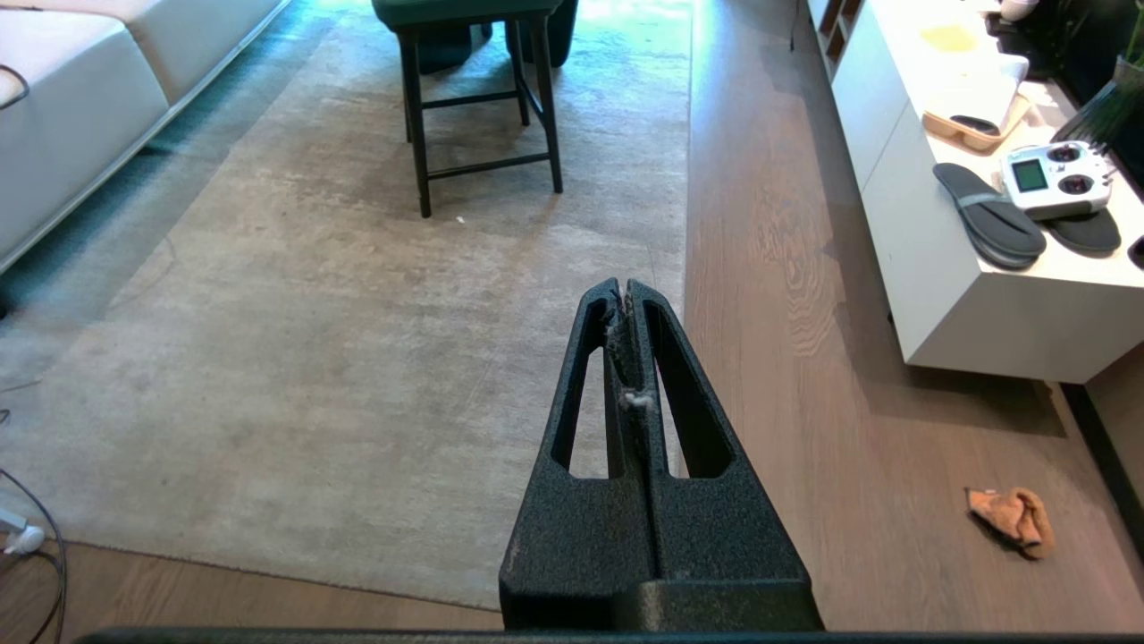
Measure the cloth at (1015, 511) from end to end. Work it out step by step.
Physical size ≈ 10.5 cm
Opposite edges: (998, 533), (1032, 491)
Apparent size = √((1032 − 998)² + (533 − 491)²) = 54 px
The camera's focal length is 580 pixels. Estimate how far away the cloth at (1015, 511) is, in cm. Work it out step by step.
Depth = focal length × physical size ÷ apparent size = 580 × 10.5 ÷ 54 = 112.8 cm
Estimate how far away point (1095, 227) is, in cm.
106.4
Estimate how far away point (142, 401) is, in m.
1.283
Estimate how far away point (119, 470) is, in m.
1.187
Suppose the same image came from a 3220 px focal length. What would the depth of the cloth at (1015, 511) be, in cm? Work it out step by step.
Depth = focal length × physical size ÷ apparent size = 3220 × 10.5 ÷ 54 = 626.1 cm
